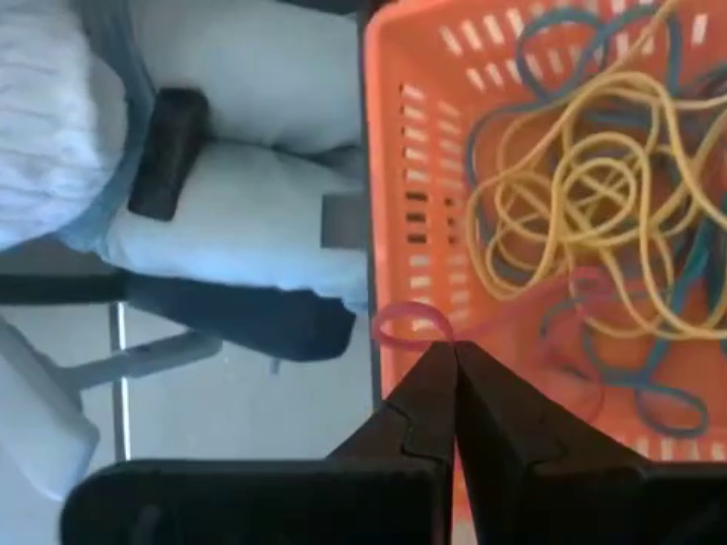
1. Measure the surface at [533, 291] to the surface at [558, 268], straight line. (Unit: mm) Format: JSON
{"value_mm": 12}
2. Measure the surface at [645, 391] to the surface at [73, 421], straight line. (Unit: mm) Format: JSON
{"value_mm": 540}
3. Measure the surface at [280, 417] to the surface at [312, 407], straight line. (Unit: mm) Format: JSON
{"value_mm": 99}
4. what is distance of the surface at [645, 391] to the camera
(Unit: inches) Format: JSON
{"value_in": 6.2}
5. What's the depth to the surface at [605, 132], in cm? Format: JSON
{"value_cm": 15.2}
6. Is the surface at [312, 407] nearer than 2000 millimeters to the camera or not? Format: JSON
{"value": true}
